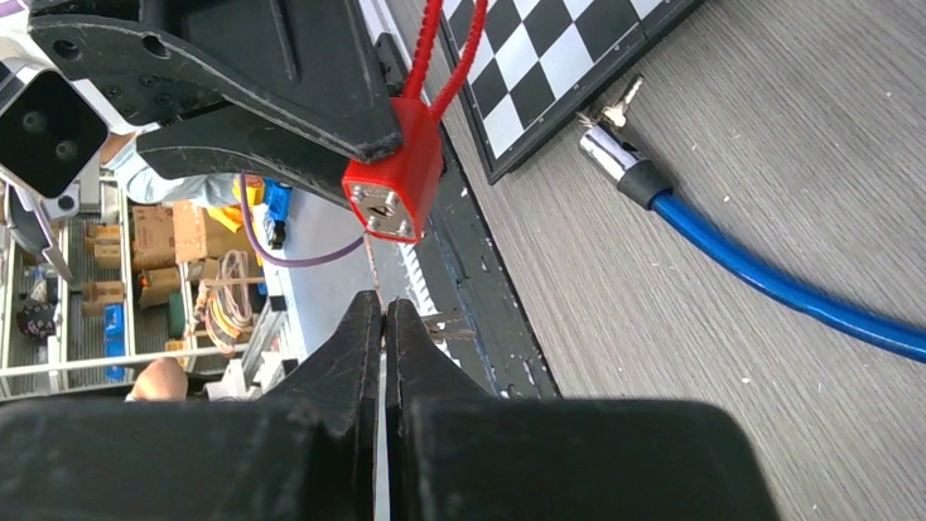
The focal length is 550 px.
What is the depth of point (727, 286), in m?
0.29
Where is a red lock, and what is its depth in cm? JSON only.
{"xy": [389, 187], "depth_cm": 14.5}
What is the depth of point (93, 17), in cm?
16.1
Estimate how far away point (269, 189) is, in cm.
89.4
